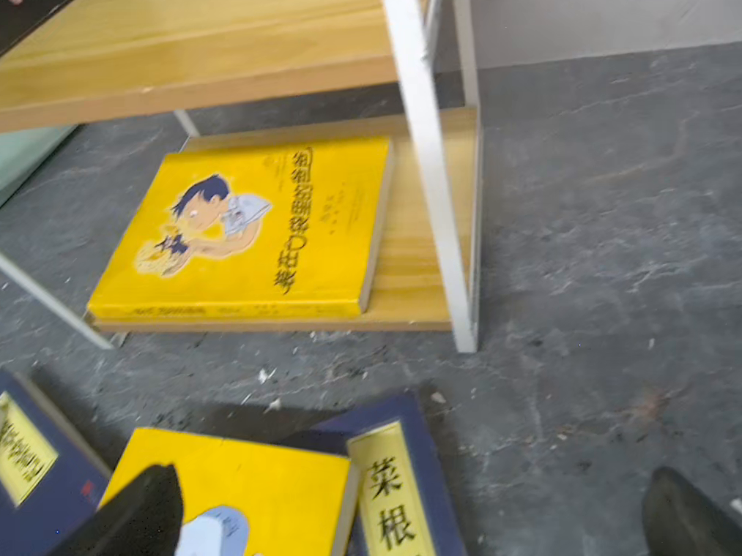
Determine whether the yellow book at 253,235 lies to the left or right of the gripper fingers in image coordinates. left
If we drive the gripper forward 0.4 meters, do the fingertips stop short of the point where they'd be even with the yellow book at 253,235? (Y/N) N
